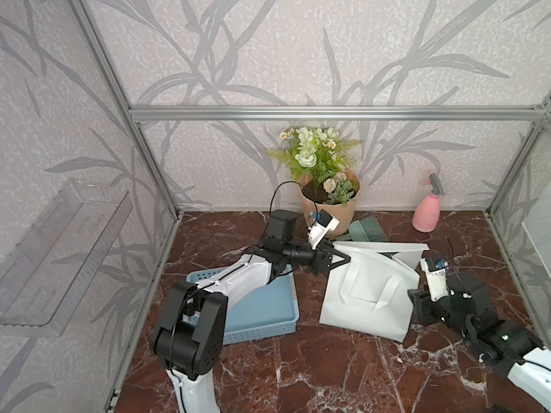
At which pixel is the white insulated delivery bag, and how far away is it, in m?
(368, 292), 0.867 m
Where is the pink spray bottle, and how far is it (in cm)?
(426, 219), 114.6 cm
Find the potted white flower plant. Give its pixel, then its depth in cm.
(320, 158), 94.3 cm
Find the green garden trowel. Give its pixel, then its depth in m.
(369, 229), 1.160 m
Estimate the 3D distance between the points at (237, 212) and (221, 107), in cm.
39.7
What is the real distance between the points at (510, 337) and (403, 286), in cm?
27.3
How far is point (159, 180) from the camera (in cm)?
112.5
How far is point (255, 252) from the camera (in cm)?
71.7
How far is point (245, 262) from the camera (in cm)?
66.0
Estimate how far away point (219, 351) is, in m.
0.544
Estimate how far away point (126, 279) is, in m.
0.993
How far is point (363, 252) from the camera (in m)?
0.825
